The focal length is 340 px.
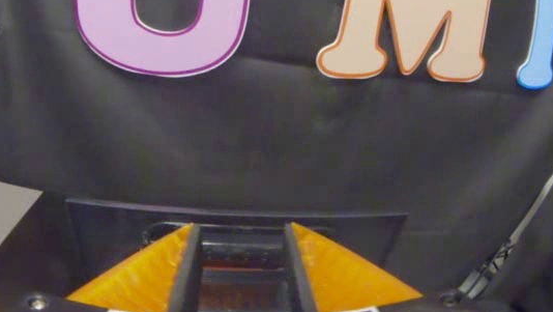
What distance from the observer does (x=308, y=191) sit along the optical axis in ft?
1.742

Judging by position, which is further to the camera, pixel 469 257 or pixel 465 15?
pixel 469 257

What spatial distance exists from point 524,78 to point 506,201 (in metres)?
0.341

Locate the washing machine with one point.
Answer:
(244, 285)

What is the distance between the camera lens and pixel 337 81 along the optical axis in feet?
1.447

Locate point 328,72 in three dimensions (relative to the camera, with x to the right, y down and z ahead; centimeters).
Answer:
(7.0, -12.5, 43.2)

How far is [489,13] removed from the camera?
0.421 meters

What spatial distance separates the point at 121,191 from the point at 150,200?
4.8 centimetres

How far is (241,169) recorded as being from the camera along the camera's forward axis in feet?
1.609

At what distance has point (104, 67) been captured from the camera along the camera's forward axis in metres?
0.383

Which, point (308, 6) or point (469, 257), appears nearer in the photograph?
point (308, 6)

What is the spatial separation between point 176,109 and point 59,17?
215 millimetres

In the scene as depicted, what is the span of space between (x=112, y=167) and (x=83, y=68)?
0.561 feet

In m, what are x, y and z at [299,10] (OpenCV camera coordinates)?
(0.031, -0.202, 0.381)

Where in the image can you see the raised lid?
[234,223]

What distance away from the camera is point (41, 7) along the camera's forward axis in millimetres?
327

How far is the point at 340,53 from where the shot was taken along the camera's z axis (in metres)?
0.418

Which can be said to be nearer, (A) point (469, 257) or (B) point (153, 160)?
(B) point (153, 160)

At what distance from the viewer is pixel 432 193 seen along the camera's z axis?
58.8cm
